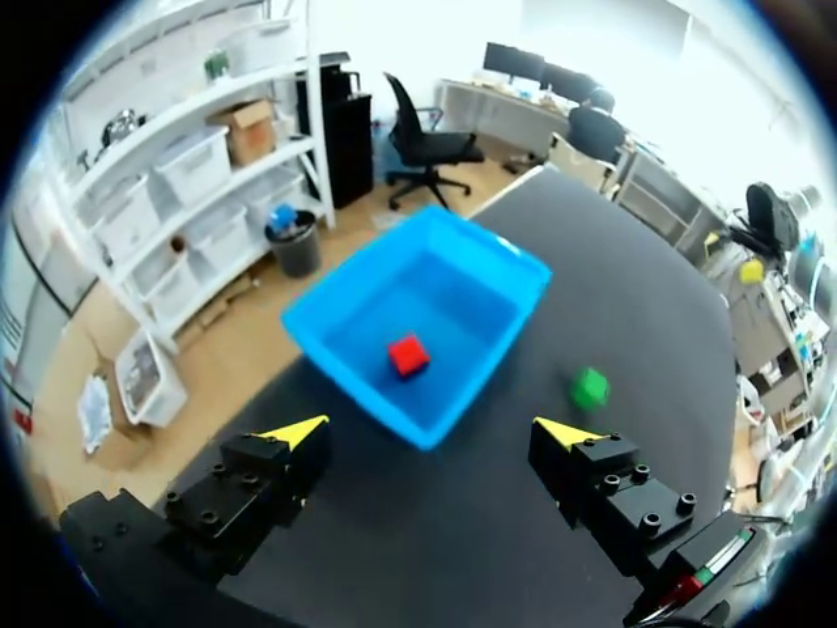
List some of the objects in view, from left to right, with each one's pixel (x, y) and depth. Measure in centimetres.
white plastic bin: [222, 236], 90.8 cm
brown cardboard box: [251, 136], 73.5 cm
white plastic bin: [280, 185], 110.8 cm
black trash can: [297, 253], 109.4 cm
black cabinet: [347, 115], 113.7 cm
red cube: [407, 355], 25.2 cm
black office chair: [415, 147], 121.5 cm
blue plastic bin: [464, 291], 34.1 cm
white desk: [527, 124], 224.8 cm
green cube: [590, 390], 25.2 cm

